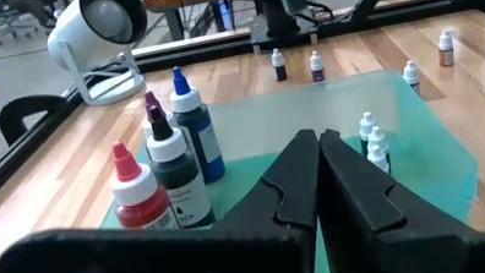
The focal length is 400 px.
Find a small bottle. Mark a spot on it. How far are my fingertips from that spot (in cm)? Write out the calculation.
Where the fingertips would meet: pixel (322, 153), depth ≈ 11.0 cm
Small bottle: pixel (142, 209), depth ≈ 25.1 cm
Forward = object depth − fingertip depth = 25.1 − 11.0 = 14.1 cm
Right of the fingertips ≈ -10.1 cm
Down from the fingertips ≈ 6.1 cm
Distance = √(forward² + right² + down²) = √(14.1² + (-10.1)² + 6.1²) = 18.4 cm
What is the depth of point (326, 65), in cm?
64.6
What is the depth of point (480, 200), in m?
0.319
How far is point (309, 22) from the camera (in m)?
0.792
